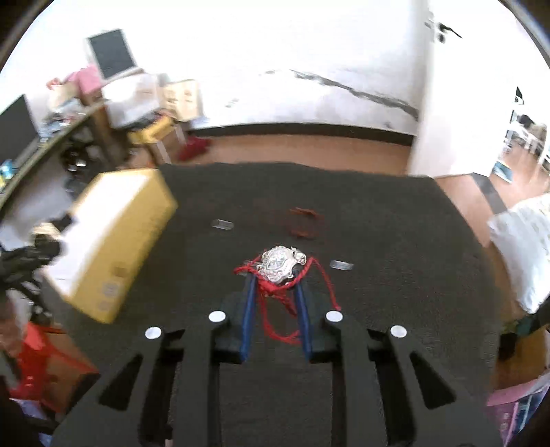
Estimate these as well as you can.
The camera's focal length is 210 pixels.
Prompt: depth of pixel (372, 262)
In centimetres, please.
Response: Looking through the camera, pixel (372, 262) is about 30.5 centimetres away.

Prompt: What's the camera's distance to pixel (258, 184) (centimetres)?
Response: Pixel (258, 184) appears at a camera distance of 46.1 centimetres.

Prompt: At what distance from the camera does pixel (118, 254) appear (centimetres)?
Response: The depth of pixel (118, 254) is 29.4 centimetres.

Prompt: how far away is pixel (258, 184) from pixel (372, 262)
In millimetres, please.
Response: In the real scene, pixel (372, 262) and pixel (258, 184) are separated by 288 millimetres, point to point.

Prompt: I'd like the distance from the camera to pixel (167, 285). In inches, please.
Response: Along the camera's viewing axis, pixel (167, 285) is 12.3 inches out.

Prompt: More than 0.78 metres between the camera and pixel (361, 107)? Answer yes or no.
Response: yes

